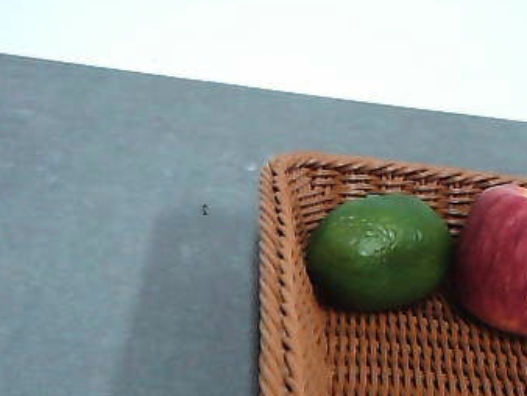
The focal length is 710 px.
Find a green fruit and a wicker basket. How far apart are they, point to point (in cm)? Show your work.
Green fruit: at (379, 250), depth ≈ 33.4 cm
Wicker basket: at (339, 370), depth ≈ 32.3 cm
Gap in the image plane ≈ 5.9 cm
Depth gap = 33.4 - 32.3 = 1.1 cm
Total distance = √(gap in the image plane² + depth gap²) = √(5.9² + 1.1²) = 6.0 cm
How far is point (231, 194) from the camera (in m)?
0.501
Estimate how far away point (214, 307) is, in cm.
37.5
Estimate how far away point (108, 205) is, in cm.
46.1
